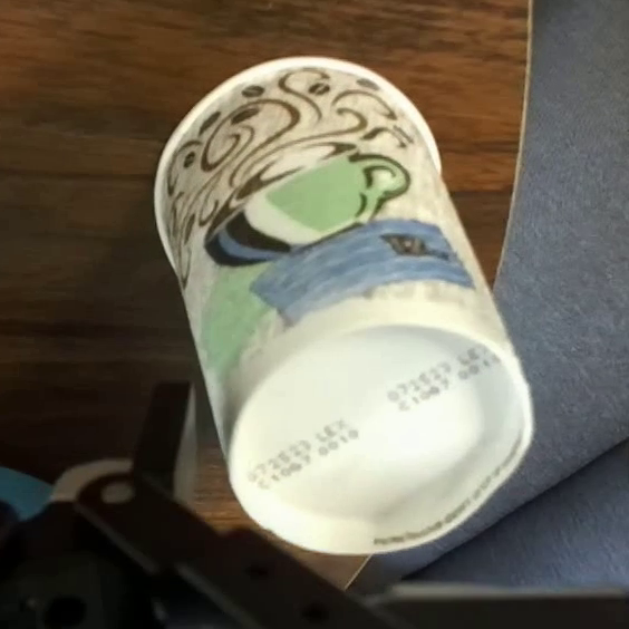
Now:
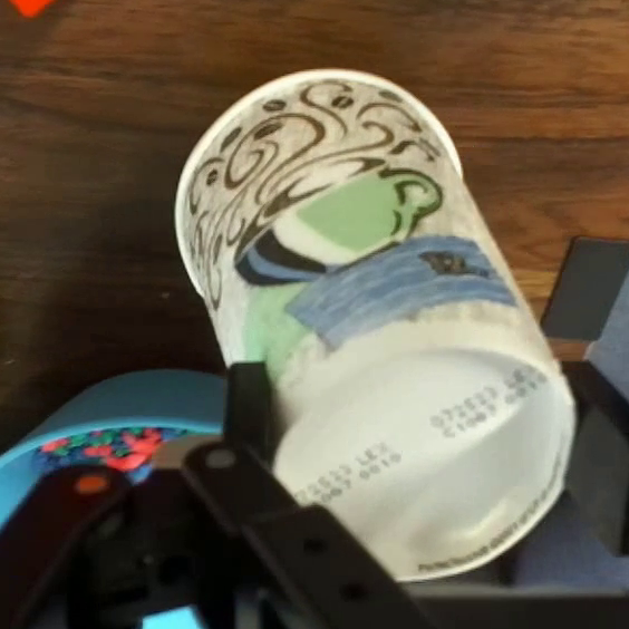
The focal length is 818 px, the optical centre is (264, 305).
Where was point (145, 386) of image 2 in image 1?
out of view
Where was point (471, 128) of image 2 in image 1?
hidden
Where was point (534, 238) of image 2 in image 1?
hidden
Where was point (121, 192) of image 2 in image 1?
out of view
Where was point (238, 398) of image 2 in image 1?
on the gripper
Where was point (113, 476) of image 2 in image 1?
on the gripper
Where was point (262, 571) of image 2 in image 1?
on the gripper
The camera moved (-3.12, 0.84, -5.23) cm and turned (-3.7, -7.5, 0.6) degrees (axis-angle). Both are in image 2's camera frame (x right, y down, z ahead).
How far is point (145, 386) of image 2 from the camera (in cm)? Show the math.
In image 1: out of view, so can't triangulate
Estimated depth ≈ 33.3 cm
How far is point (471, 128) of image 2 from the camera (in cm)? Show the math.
In image 1: hidden, so can't triangulate
Estimated depth ≈ 29.3 cm
